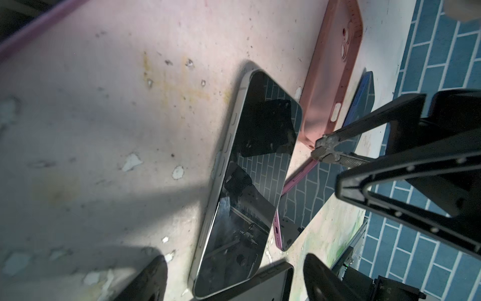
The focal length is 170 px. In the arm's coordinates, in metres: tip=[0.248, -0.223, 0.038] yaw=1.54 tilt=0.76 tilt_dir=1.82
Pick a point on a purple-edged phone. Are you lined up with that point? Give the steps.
Purple-edged phone: pixel (299, 206)
Spot straight below the gripper: (211, 243)
Gap right in the picture ≈ 0.119 m
Gap up in the picture ≈ -0.019 m (measured in the arm's xy plane; from this camera angle, the point appears above the landing spot)
Picture right, in the arm's axes = (cos(yaw), sin(yaw)) = (cos(1.54), sin(1.54)) = (0.031, 1.000)
Picture up, in the arm's axes = (-sin(yaw), cos(yaw)) = (-1.000, 0.031)
Move = gap right × picture right + gap up × picture up = 0.119 × (0.031, 1.000) + (-0.019) × (-1.000, 0.031) = (0.023, 0.118) m
Target = tip + move = (0.248, -0.223) + (0.023, 0.118) = (0.271, -0.105) m
Length of the move = √(0.023² + 0.118²) = 0.120 m
Lined up (within 0.02 m)? 0.120 ≥ 0.02, so no
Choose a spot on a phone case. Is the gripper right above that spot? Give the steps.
Phone case: pixel (334, 78)
Spot straight below the gripper: (211, 243)
Gap right in the picture ≈ 0.184 m
Gap up in the picture ≈ 0.113 m
Picture right, in the arm's axes = (cos(yaw), sin(yaw)) = (cos(1.54), sin(1.54)) = (0.031, 1.000)
Picture up, in the arm's axes = (-sin(yaw), cos(yaw)) = (-1.000, 0.031)
Move = gap right × picture right + gap up × picture up = 0.184 × (0.031, 1.000) + 0.113 × (-1.000, 0.031) = (-0.107, 0.188) m
Target = tip + move = (0.248, -0.223) + (-0.107, 0.188) = (0.141, -0.035) m
Length of the move = √((-0.107)² + 0.188²) = 0.216 m
Lined up (within 0.02 m)? 0.216 ≥ 0.02, so no
